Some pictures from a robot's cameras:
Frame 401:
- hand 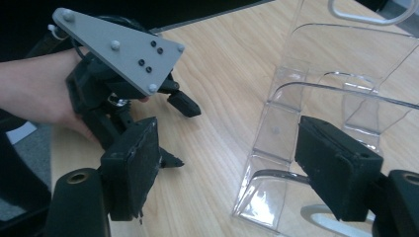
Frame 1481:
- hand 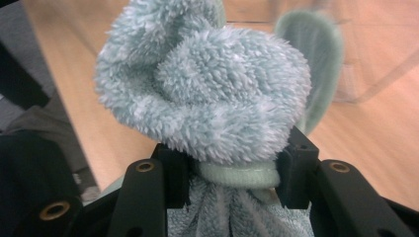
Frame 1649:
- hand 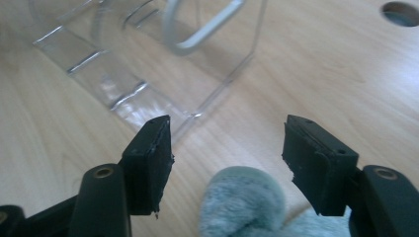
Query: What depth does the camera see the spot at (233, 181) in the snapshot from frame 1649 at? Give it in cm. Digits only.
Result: 13.3
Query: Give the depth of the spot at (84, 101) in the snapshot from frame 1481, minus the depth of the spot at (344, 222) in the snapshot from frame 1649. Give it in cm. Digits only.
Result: 8.3
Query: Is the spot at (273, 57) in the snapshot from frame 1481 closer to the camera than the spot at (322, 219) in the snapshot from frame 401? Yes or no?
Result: yes
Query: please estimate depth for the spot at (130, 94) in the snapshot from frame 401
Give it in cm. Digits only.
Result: 18.1
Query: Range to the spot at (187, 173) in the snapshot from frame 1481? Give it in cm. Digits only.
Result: 8.0
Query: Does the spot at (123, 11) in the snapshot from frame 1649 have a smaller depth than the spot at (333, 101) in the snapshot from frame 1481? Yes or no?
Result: no
